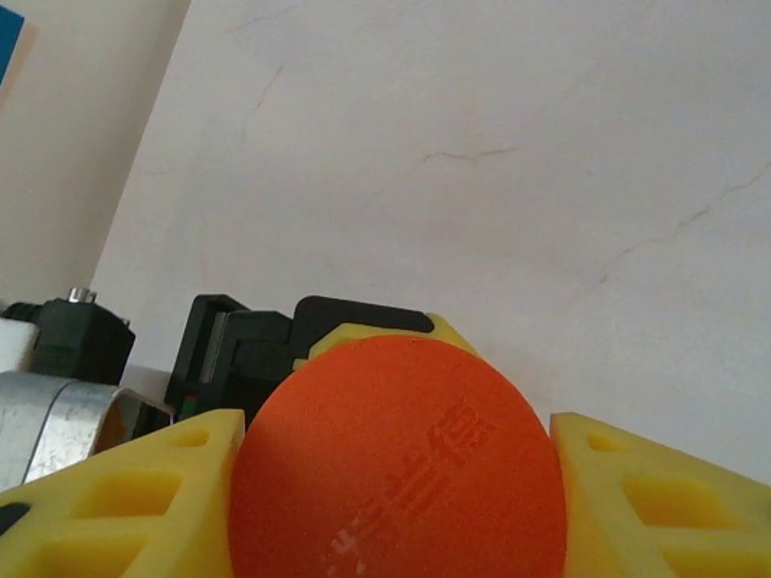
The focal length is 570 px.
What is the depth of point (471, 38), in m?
0.43
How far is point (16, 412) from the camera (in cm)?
9.5
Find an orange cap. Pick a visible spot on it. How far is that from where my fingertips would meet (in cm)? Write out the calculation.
Where the fingertips would meet: at (400, 444), depth ≈ 9.4 cm
Orange cap: at (397, 464), depth ≈ 7.6 cm
Ahead = object depth - fingertip depth = 7.6 - 9.4 = -1.8 cm
Right of the fingertips ≈ -0.1 cm
Down from the fingertips ≈ -0.4 cm
Straight-line distance = sqrt(ahead^2 + right^2 + down^2) = sqrt((-1.8)^2 + (-0.1)^2 + (-0.4)^2) = 1.8 cm
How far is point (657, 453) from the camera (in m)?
0.08
